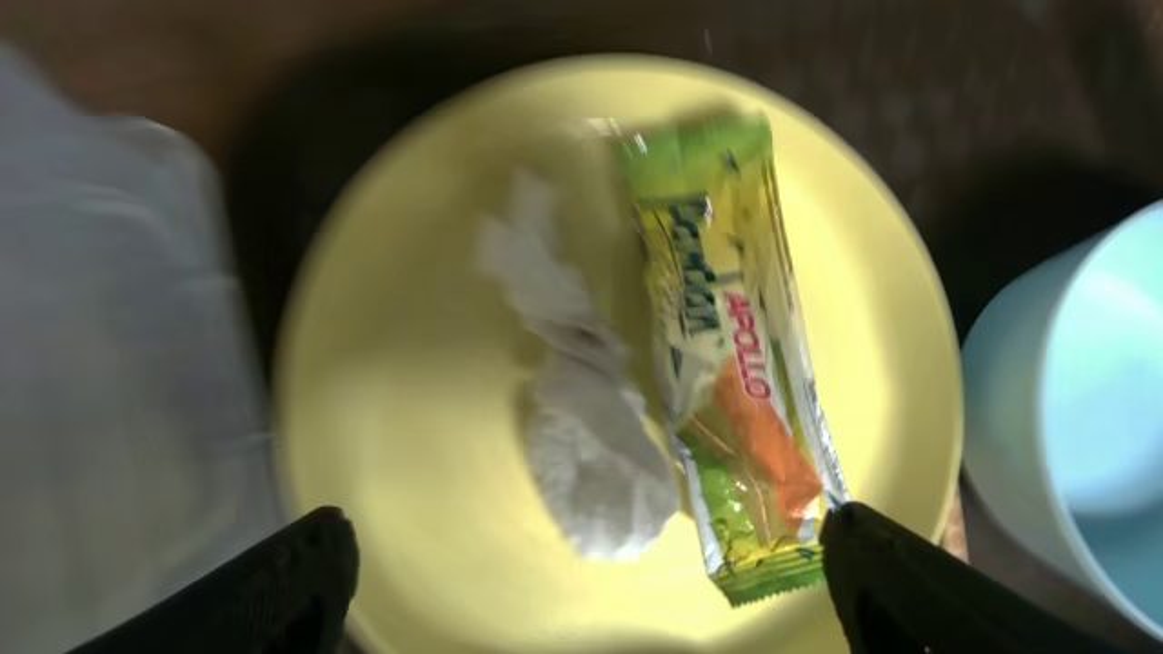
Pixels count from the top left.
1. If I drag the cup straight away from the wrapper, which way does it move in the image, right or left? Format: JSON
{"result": "right"}
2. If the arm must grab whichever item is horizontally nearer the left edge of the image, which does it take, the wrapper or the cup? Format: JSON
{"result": "the wrapper"}
